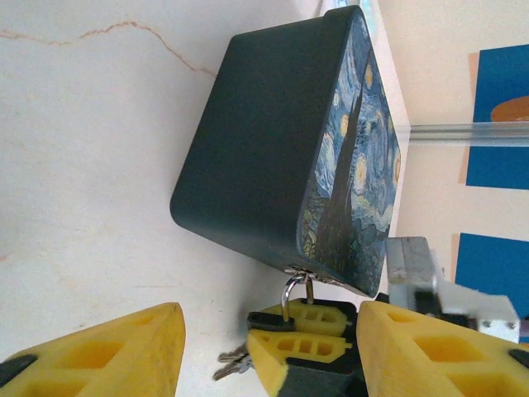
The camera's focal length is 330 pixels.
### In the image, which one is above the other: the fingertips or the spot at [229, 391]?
the fingertips

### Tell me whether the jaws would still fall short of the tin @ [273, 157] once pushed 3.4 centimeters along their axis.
yep

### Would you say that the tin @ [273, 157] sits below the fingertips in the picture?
nope

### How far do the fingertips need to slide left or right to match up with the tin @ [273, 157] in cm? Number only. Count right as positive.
0.1

